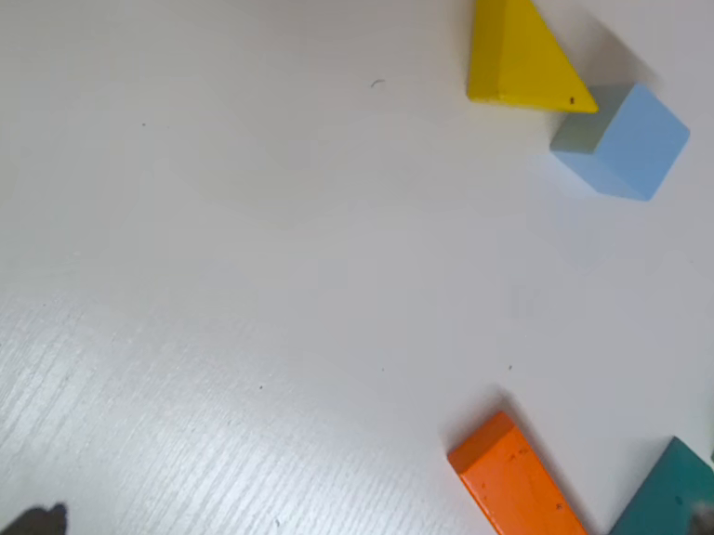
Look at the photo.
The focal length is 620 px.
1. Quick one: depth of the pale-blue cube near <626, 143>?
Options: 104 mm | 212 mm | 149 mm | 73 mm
212 mm
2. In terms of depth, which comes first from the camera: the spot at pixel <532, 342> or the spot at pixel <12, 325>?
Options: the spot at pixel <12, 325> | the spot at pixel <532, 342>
the spot at pixel <12, 325>
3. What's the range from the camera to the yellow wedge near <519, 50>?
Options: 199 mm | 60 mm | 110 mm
199 mm
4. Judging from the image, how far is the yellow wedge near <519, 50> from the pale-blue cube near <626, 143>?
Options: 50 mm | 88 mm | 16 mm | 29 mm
50 mm
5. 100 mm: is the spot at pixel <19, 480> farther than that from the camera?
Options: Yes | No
Yes
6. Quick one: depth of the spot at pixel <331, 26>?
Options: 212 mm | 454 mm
212 mm
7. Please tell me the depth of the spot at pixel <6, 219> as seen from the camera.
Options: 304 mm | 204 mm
204 mm
